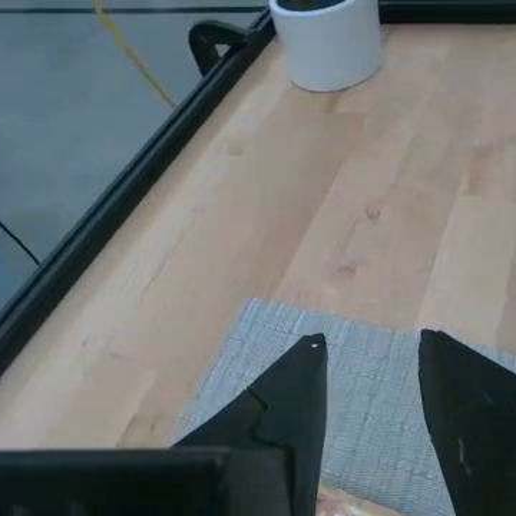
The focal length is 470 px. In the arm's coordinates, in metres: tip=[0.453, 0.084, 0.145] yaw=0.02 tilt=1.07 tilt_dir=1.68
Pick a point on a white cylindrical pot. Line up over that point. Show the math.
White cylindrical pot: at (324, 42)
Where the gripper would land: (398, 500)
Offset right in the picture ≈ -0.025 m
Offset up in the picture ≈ 0.344 m
Picture right, in the arm's axes = (cos(yaw), sin(yaw)) = (cos(0.02), sin(0.02)) = (1.000, 0.020)
Picture up, in the arm's axes = (-sin(yaw), cos(yaw)) = (-0.020, 1.000)
Move = offset right × picture right + offset up × picture up = -0.025 × (1.000, 0.020) + 0.344 × (-0.020, 1.000) = (-0.032, 0.343) m
New position = tip + move = (0.453, 0.084) + (-0.032, 0.343) = (0.421, 0.427) m
Distance to move = √((-0.032)² + 0.343²) = 0.344 m
Lined up to begin with (within 0.02 m)? 0.344 ≥ 0.02, so no
